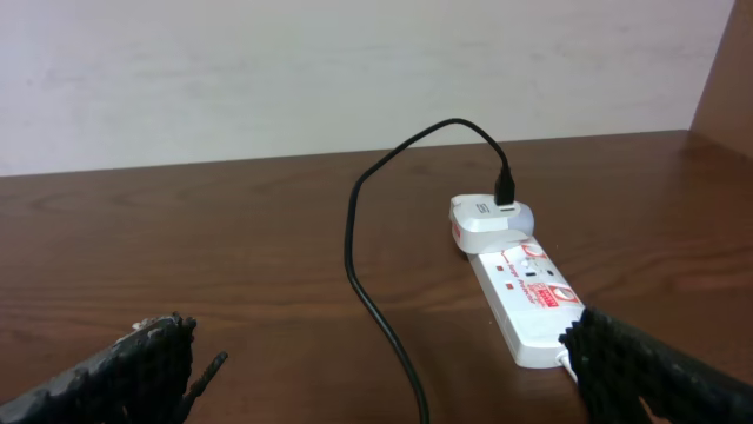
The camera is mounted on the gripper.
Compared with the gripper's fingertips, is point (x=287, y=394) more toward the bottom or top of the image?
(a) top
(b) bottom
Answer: (b)
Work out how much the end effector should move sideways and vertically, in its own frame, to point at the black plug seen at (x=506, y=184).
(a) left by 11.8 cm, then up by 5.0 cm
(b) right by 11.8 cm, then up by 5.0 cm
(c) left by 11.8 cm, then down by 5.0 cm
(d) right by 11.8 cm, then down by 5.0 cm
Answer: (d)
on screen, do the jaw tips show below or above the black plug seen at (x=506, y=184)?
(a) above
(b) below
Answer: (b)
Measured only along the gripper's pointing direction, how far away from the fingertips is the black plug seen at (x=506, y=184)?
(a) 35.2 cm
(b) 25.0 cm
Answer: (b)
